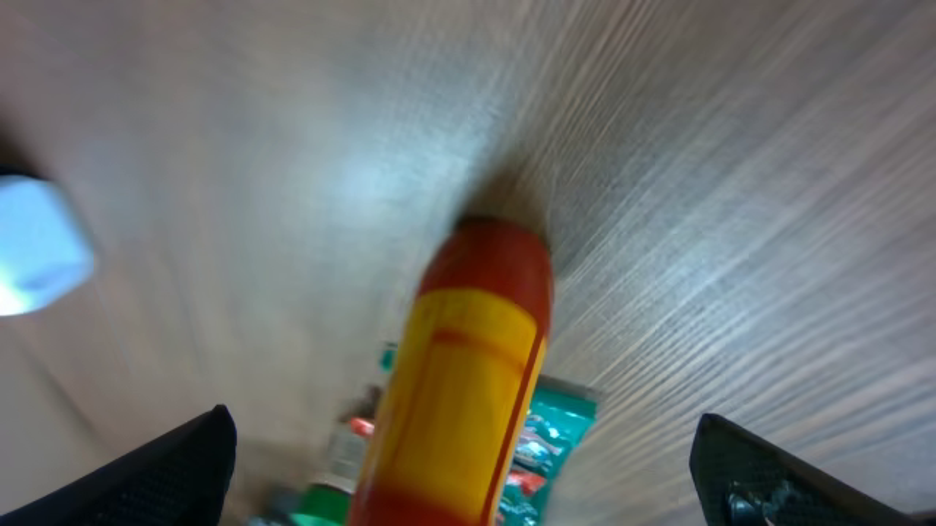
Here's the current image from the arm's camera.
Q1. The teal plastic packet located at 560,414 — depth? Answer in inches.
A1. about 11.5 inches

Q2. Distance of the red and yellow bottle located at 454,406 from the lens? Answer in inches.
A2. about 6.3 inches

